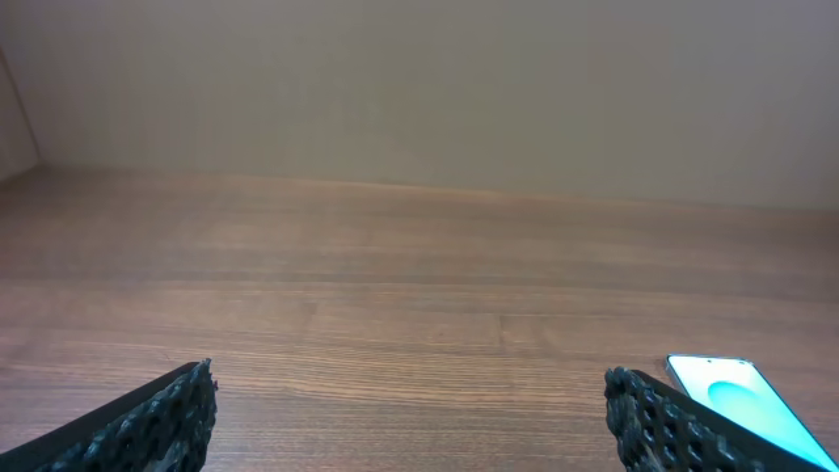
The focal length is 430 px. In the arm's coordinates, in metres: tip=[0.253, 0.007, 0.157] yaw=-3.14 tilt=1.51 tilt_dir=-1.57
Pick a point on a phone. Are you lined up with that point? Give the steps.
Phone: at (724, 382)
Where the gripper would land, going straight down: below the picture
Error right in the picture ≈ 0.242 m
Error up in the picture ≈ 0.161 m
Picture right, in the arm's axes = (cos(yaw), sin(yaw)) = (cos(-3.14), sin(-3.14)) = (-1.000, -0.002)
Picture up, in the arm's axes = (-sin(yaw), cos(yaw)) = (0.002, -1.000)
Move = error right × picture right + error up × picture up = 0.242 × (-1.000, -0.002) + 0.161 × (0.002, -1.000) = (-0.242, -0.161) m
New position = tip + move = (0.253, 0.007) + (-0.242, -0.161) = (0.011, -0.154) m
Length of the move = √((-0.242)² + (-0.161)²) = 0.291 m
Lined up (within 0.02 m)? 0.291 ≥ 0.02, so no
